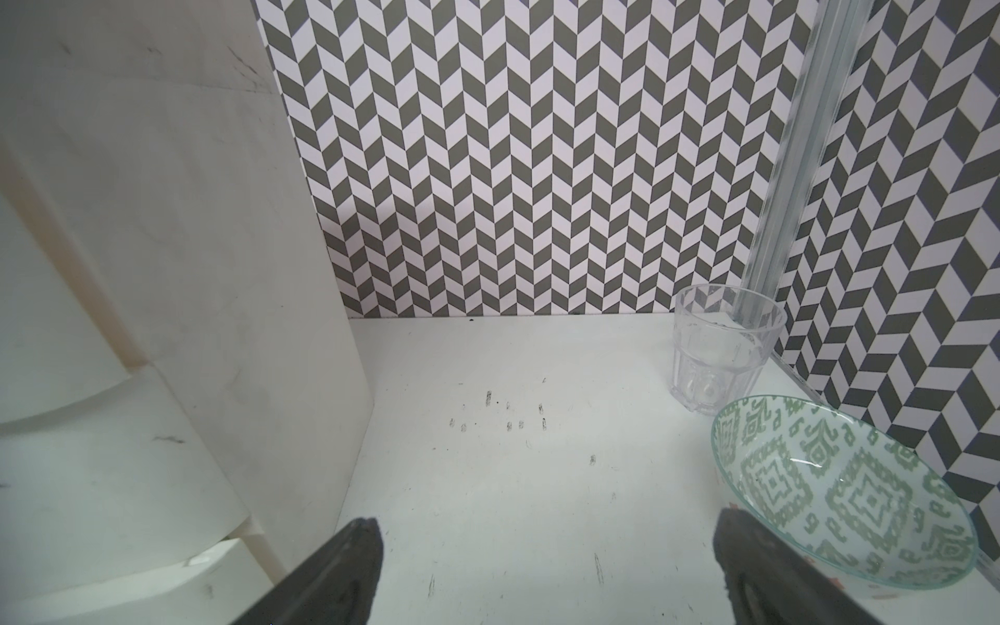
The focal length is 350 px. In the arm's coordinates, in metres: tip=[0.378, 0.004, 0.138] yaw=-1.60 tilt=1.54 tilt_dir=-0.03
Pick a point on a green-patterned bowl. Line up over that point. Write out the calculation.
Green-patterned bowl: at (841, 491)
Going straight down, the gripper lands: below the picture
Gap right in the picture: about 0.200 m
Gap up in the picture: about 0.090 m
Picture right, in the arm's axes = (cos(yaw), sin(yaw)) = (cos(-1.60), sin(-1.60)) = (-0.029, -1.000)
Picture up, in the arm's axes = (-sin(yaw), cos(yaw)) = (1.000, -0.029)
Move = gap right * picture right + gap up * picture up = 0.200 * (-0.029, -1.000) + 0.090 * (1.000, -0.029) = (0.084, -0.203) m
Target = tip + move = (0.378, 0.004) + (0.084, -0.203) = (0.462, -0.199) m
Distance to move = sqrt(0.084^2 + (-0.203)^2) = 0.220 m
Lined up before moving (within 0.02 m)? 0.220 >= 0.02, so no
